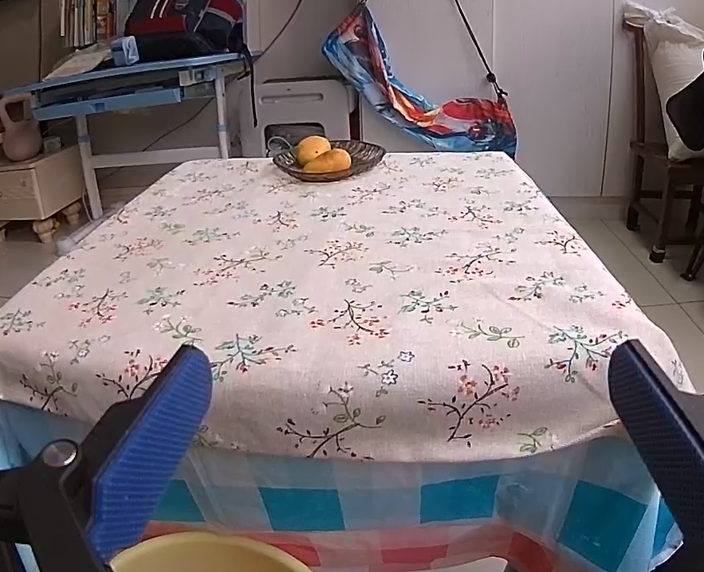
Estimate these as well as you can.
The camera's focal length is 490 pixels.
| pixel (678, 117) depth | 0.96 metres |
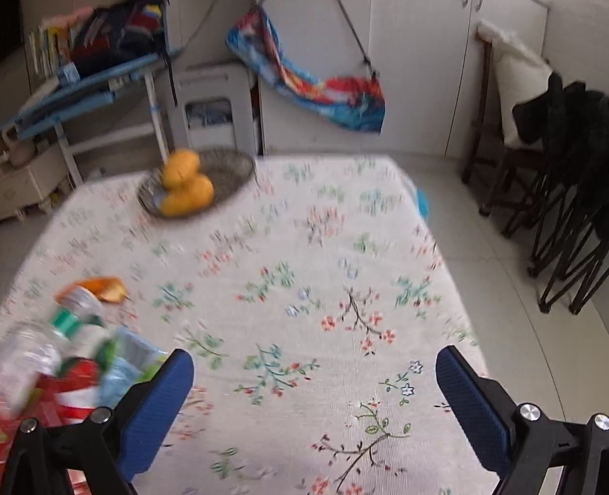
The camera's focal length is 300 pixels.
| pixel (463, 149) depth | 1.16 metres |
